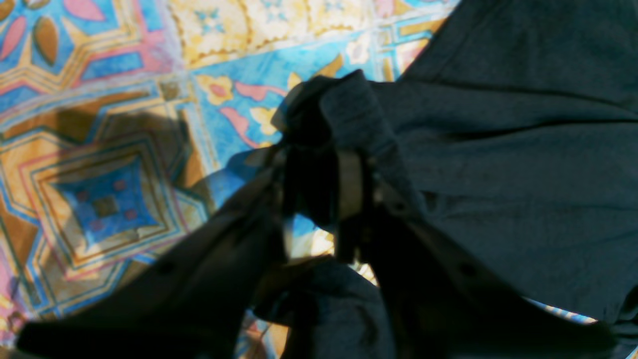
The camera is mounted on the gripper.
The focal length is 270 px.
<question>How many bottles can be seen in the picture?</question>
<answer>None</answer>
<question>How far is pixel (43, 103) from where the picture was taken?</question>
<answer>10.3 cm.</answer>
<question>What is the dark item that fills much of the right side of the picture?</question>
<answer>A piece of dark fabric</answer>
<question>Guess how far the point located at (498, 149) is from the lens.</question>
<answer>15.4 cm.</answer>
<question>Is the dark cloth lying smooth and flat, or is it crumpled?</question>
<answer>It is crumpled, with folds and wrinkles.</answer>
